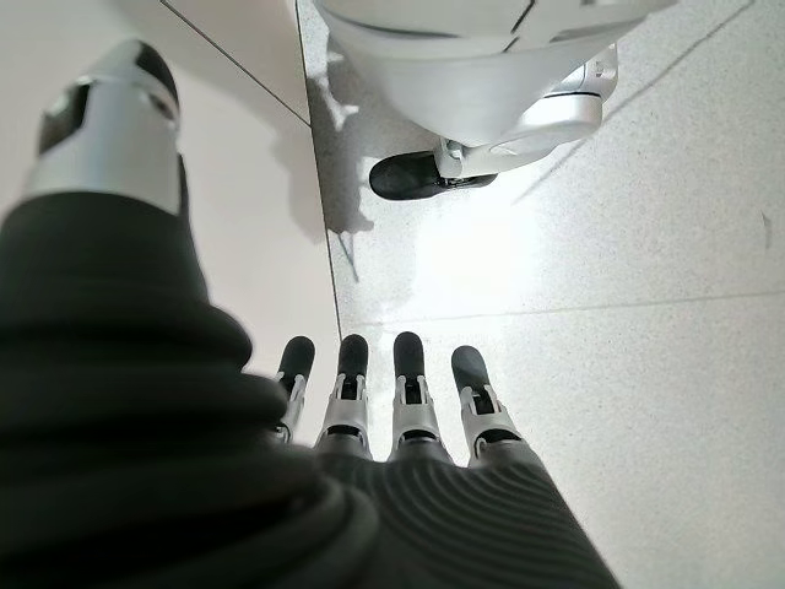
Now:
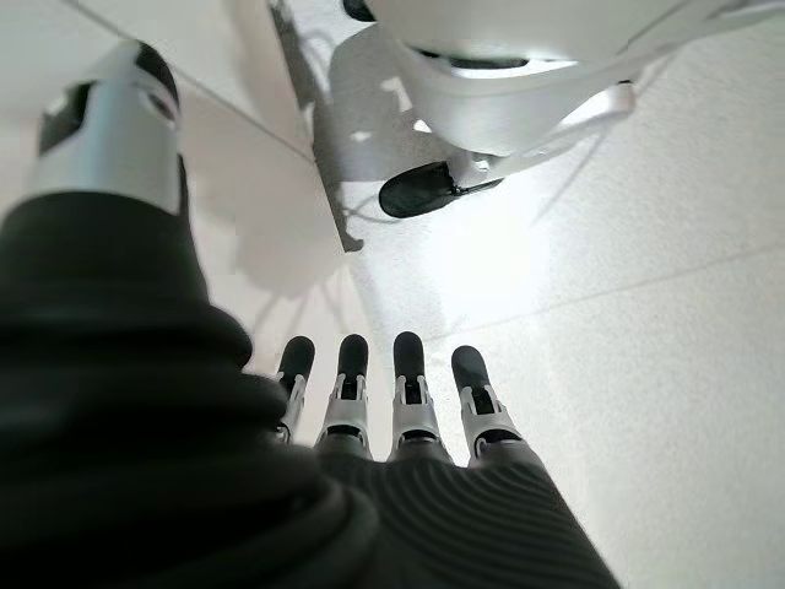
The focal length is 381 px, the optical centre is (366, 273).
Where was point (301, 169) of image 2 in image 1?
[290, 128]
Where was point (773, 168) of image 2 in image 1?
[753, 220]
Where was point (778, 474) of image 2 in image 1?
[695, 511]
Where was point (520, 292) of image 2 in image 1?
[487, 294]
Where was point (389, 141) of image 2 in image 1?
[389, 121]
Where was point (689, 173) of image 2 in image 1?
[671, 209]
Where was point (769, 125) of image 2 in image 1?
[758, 177]
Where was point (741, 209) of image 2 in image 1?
[713, 253]
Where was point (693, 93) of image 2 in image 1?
[692, 132]
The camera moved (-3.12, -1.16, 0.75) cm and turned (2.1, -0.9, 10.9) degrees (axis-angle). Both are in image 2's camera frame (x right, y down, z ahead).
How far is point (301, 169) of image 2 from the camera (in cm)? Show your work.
Same point in image 1: (290, 128)
Lens distortion: small
Corrected for the turn = (290, 128) rotated by (-2.1, 0.9, -10.9) degrees = (273, 160)
Disparity in x = 273 − 301 = -28 px
Pixels from centre = 273 − 366 = -93 px
Depth = (focal length × move right − pixels from centre × move ahead) / disparity = (381 × (-3.12) − (-93) × 0.75) / (-28) = (-1188.72 − (-69.75)) / (-28) = -1118.97 / (-28) = 40.0 cm
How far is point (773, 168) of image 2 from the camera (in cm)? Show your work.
Same point in image 1: (753, 220)
Lens distortion: too large to triangulate
Depth by eye ≈ 53.3 cm
